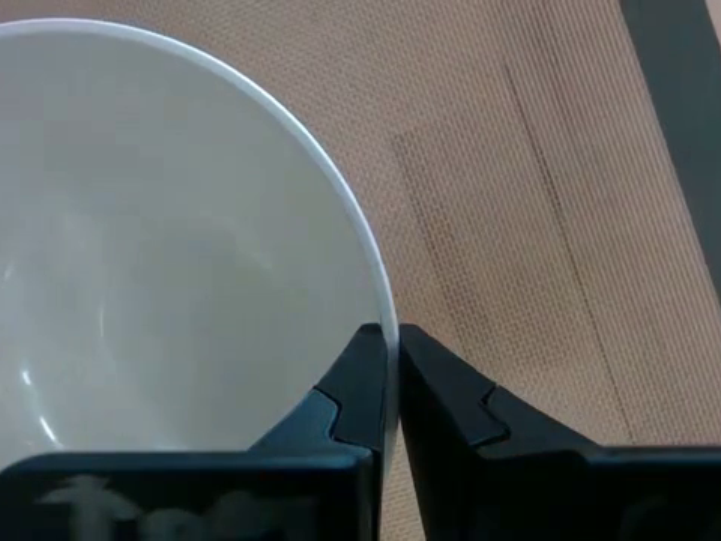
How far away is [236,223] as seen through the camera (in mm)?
128

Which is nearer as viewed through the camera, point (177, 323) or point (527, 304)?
point (177, 323)

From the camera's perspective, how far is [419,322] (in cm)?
17.0

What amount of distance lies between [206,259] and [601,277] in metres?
0.127

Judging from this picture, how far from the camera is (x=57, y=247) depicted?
13.3 centimetres

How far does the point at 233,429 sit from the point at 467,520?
0.309 ft

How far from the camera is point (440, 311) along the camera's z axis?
0.169 meters

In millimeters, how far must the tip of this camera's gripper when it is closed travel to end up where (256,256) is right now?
48

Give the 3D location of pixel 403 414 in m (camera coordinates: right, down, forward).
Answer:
(0.008, 0.028, 0.097)

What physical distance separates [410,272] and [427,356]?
0.083 metres

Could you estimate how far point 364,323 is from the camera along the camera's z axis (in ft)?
0.376

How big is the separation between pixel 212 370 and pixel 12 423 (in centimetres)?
5.8

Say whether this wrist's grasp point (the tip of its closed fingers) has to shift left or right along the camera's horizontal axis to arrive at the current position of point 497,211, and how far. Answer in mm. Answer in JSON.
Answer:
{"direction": "right", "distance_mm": 37}

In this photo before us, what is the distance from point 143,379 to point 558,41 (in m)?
0.169

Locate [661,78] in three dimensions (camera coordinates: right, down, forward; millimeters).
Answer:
(98, -62, 158)

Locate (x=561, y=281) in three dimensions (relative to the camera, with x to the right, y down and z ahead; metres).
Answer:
(0.067, 0.004, 0.165)

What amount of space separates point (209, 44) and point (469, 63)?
91mm

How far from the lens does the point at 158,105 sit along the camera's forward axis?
0.111 m

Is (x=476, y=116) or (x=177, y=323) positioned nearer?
(x=177, y=323)

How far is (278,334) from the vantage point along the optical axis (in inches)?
5.30

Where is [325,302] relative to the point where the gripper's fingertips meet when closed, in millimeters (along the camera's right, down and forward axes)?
(-18, -10, 14)

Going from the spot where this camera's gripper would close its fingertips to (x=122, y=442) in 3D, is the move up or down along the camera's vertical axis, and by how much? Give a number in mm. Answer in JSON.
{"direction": "down", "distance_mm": 33}

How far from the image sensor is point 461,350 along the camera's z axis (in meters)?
0.169

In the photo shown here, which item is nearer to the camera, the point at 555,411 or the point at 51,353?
the point at 51,353

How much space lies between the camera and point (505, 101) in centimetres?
16.3
